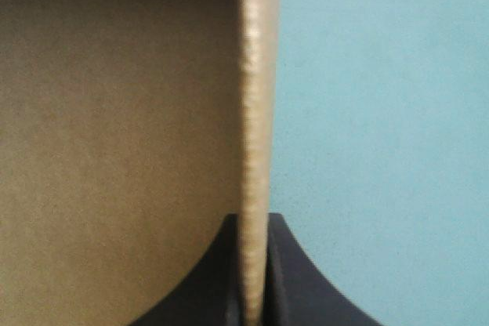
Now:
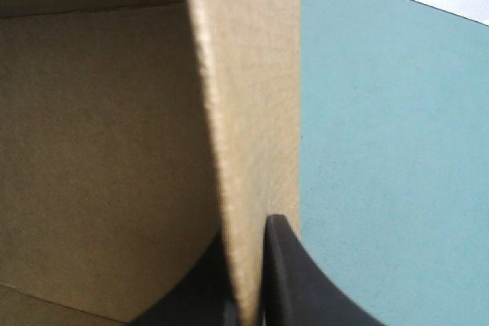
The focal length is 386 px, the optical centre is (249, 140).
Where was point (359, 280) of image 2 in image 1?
[316, 233]
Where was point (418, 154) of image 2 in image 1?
[354, 110]
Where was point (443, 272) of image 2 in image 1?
[395, 210]
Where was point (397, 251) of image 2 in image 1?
[348, 200]
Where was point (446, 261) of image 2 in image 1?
[396, 200]
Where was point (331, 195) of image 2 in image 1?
[278, 163]
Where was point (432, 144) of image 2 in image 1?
[366, 98]
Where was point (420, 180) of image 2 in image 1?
[359, 133]
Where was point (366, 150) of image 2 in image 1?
[304, 117]
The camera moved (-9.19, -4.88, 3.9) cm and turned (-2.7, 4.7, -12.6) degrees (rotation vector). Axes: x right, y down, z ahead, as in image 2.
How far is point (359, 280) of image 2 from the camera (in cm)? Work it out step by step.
In image 1: (316, 233)
Lens distortion: small
With the camera's turn undone = (316, 233) rotated by (2.7, -4.7, 12.6) degrees = (264, 222)
Disparity in x = 264 − 359 = -95 px
Pixels from centre = 264 − 249 = 15 px
Depth = (focal length × move right − pixels from centre × move ahead) / disparity = (386 × (-9.19) − 15 × 3.9) / (-95) = (-3547.34 − 58.5) / (-95) = -3605.84 / (-95) = 38.0 cm
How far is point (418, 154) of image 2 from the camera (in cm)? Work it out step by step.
In image 1: (354, 110)
Lens distortion: small
With the camera's turn undone = (354, 110) rotated by (2.7, -4.7, 12.6) degrees = (327, 112)
Disparity in x = 327 − 418 = -91 px
Pixels from centre = 327 − 249 = 78 px
Depth = (focal length × move right − pixels from centre × move ahead) / disparity = (386 × (-9.19) − 78 × 3.9) / (-91) = (-3547.34 − 304.2) / (-91) = -3851.54 / (-91) = 42.3 cm
